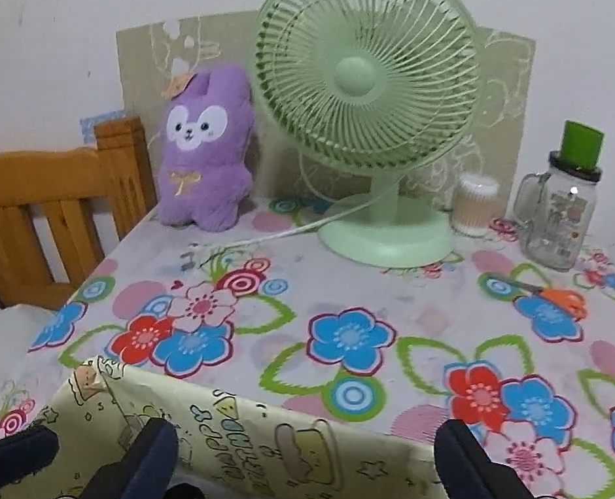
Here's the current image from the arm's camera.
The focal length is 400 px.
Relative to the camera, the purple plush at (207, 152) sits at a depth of 49.0 cm.
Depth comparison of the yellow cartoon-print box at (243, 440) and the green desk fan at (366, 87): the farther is the green desk fan.
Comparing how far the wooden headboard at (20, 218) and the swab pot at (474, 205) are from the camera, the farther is the wooden headboard.
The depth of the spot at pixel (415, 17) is 28.3 cm.
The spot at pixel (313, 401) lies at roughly 28.9 cm from the camera.
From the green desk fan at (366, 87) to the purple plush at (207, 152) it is 24.5 cm.
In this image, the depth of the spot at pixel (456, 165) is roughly 55.7 cm.
